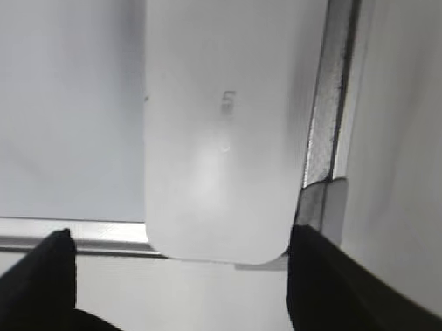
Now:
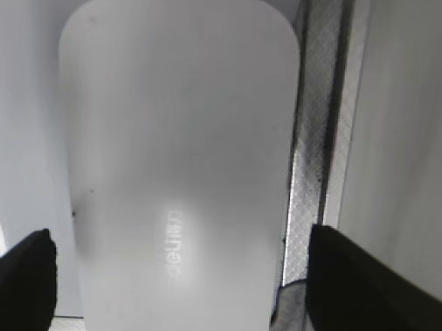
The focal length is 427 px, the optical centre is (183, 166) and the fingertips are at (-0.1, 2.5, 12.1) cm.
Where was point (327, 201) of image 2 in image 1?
[344, 108]
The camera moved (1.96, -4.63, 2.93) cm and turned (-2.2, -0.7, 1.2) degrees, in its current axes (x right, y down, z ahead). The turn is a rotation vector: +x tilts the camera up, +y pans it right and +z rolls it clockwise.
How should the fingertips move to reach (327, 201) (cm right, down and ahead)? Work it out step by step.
Match in image 1: (344, 108)
Lens distortion: small
Without the rotation = (344, 108) rotated by (2.2, 0.7, -1.2) degrees = (350, 87)
Parallax in y = 87 − 201 = -114 px
Pixels from centre = 87 − 166 = -79 px
Depth = (focal length × move down − pixels from centre × move ahead) ÷ parallax = (427 × (-4.63) − (-79) × 2.93) ÷ (-114) = (-1977.01 − (-231.47)) ÷ (-114) = -1745.54 ÷ (-114) = 15.3 cm
Right of the camera = (x − centre x) × depth ÷ focal length = (327 − 183) × 15.3 ÷ 427 = 5.2 cm
Down from the camera = (y − centre y) × depth ÷ focal length = (201 − 166) × 15.3 ÷ 427 = 1.3 cm
Offset = (right, down, depth) − fingertips = (5.2, 1.3, 15.3) − (-0.1, 2.5, 12.1) = (5.3, -1.2, 3.2) cm
If I closed now, would that point be between the fingertips? no
